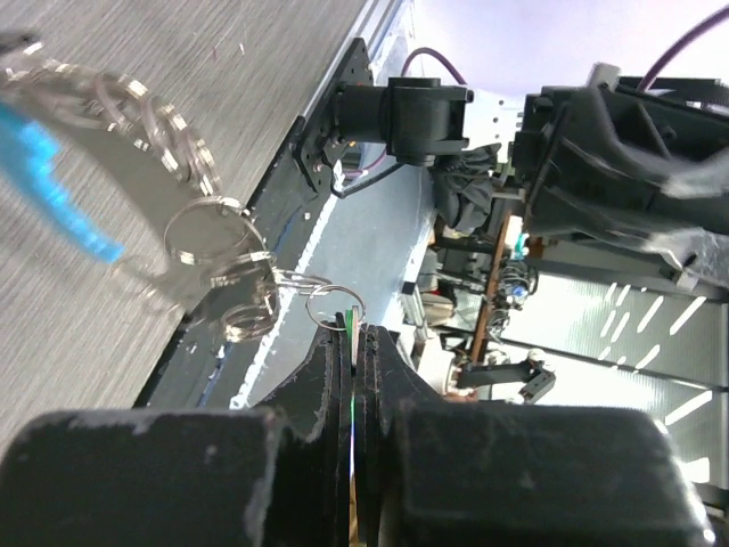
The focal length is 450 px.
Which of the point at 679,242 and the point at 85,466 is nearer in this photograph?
the point at 85,466

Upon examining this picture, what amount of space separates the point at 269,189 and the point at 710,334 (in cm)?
471.7

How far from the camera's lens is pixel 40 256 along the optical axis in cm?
24.5

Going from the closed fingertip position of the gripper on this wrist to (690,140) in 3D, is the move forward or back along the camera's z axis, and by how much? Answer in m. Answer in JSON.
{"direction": "forward", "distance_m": 0.035}

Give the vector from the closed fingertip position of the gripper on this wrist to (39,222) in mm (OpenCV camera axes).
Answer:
(-175, -47, 92)

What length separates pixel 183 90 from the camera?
318 millimetres

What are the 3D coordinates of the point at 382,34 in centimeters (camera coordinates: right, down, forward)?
(2.3, -33.2, 61.3)

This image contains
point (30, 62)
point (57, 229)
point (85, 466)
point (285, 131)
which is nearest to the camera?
point (85, 466)

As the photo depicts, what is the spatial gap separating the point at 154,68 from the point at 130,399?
23.0cm

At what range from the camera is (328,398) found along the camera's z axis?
84 mm

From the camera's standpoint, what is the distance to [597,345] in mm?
4077

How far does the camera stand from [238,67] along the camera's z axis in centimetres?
36.6

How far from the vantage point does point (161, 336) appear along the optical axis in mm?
339

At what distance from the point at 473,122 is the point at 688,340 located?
4501 mm

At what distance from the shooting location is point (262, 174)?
0.421 meters

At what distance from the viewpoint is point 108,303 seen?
291mm

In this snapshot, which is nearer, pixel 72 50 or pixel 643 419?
pixel 643 419

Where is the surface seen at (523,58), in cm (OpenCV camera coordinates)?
(25.9, -35.7, 72.8)

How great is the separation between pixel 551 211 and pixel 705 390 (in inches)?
189.44

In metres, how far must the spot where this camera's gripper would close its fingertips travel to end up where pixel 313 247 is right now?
0.395

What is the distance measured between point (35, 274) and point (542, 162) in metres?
0.270

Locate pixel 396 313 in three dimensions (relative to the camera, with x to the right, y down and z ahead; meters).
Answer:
(0.064, 0.078, 0.919)

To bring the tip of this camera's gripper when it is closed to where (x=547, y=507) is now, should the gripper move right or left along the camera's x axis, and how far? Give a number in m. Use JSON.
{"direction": "right", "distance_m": 0.016}

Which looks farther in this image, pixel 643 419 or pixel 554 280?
pixel 554 280

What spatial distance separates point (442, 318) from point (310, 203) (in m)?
3.610

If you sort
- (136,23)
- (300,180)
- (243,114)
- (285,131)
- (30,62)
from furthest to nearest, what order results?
(300,180) → (285,131) → (243,114) → (136,23) → (30,62)

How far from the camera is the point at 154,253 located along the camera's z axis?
1.048 feet
